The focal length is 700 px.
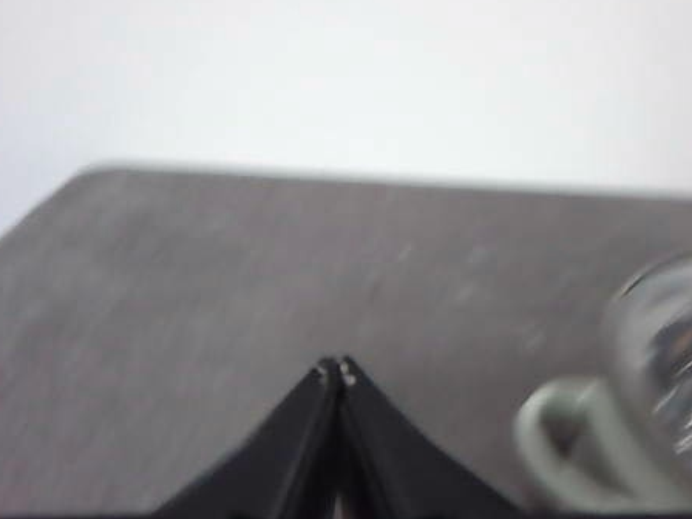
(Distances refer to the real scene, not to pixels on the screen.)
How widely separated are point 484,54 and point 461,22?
0.142 feet

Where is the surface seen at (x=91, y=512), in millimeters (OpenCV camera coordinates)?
(-132, 131, 369)

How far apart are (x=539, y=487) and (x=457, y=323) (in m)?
0.31

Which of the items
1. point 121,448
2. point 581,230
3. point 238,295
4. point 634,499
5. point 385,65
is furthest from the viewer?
point 385,65

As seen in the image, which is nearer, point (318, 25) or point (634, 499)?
point (634, 499)

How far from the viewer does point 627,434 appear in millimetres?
248

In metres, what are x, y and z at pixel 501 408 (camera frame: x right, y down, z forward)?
(0.100, 0.096, 0.457)

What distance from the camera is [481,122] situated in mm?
785

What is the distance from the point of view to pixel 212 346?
504mm

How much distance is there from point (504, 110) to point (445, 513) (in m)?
0.74

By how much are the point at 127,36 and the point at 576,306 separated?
53.7cm

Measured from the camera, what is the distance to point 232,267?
0.61 meters

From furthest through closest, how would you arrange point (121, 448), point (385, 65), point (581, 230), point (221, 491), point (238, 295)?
point (385, 65), point (581, 230), point (238, 295), point (121, 448), point (221, 491)

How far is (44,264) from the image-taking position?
60.3 cm

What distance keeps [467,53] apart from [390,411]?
0.70 meters

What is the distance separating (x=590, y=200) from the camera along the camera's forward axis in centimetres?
78.2

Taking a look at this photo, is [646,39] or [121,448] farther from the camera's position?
[646,39]

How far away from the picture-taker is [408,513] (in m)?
0.08

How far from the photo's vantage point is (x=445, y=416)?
0.45m

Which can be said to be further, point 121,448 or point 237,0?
point 237,0

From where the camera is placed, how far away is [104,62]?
2.508ft

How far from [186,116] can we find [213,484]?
748 mm

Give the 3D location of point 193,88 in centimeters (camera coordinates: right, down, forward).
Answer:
(-17.0, -19.1, 77.6)
